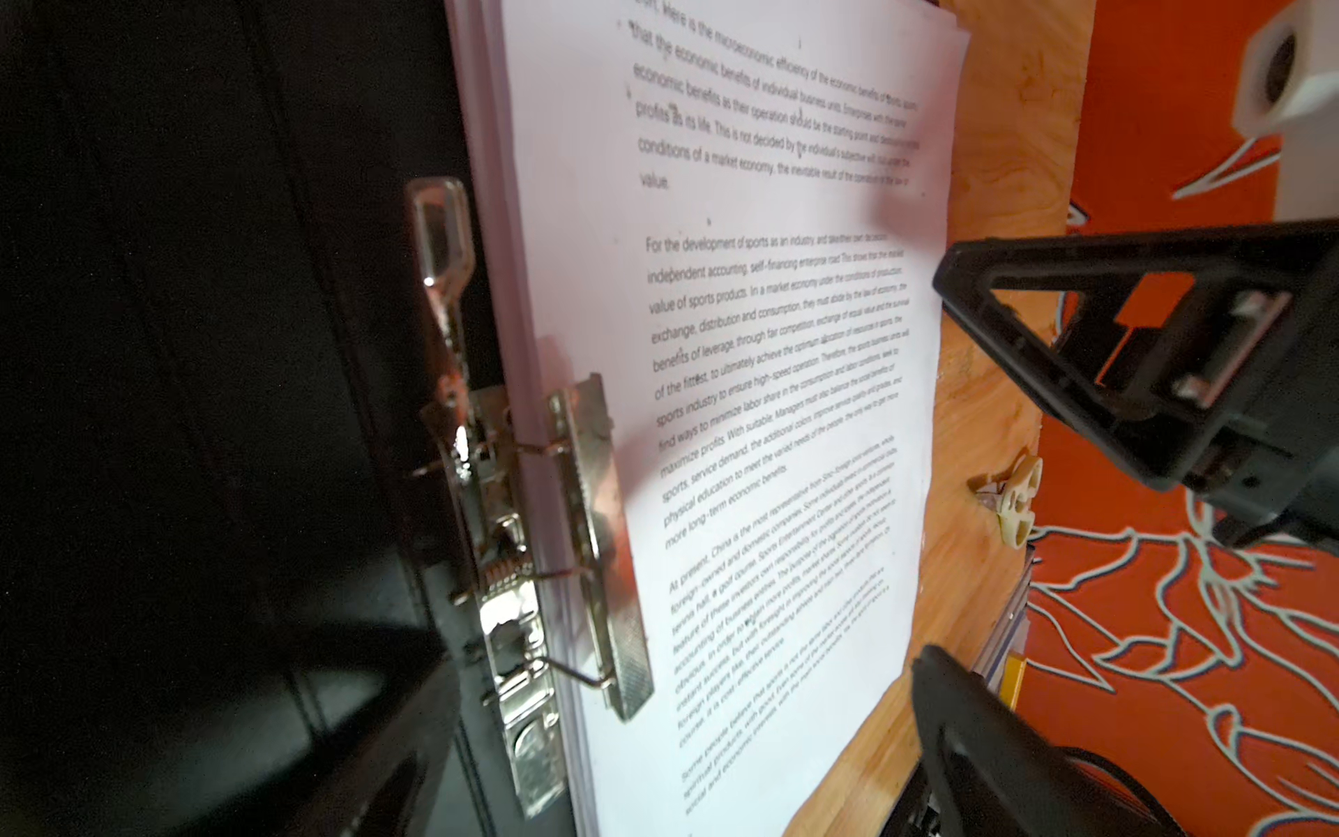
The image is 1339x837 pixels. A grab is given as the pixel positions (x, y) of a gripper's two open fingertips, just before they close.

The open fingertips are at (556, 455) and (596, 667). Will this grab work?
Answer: No

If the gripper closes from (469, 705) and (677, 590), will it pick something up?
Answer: Yes

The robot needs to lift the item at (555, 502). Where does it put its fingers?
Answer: [[448, 698], [684, 453]]

